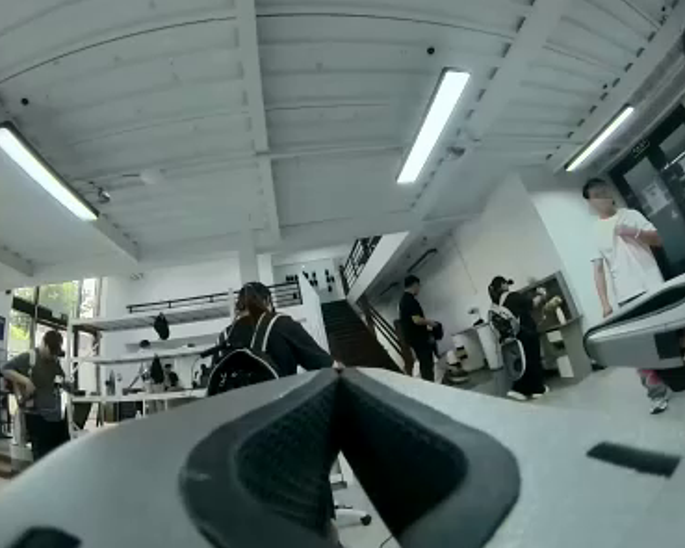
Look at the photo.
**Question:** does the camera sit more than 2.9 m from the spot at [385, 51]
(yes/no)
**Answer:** No.

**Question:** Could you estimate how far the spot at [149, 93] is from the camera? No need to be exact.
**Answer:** Roughly 1.5 m.

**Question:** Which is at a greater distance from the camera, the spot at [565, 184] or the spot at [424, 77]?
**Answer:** The spot at [565, 184].

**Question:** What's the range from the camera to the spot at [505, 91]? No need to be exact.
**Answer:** Roughly 2.1 m.

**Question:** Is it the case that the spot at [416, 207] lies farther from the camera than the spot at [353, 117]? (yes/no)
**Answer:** Yes.

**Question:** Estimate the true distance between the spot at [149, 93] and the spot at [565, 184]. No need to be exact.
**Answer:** Roughly 5.6 m.

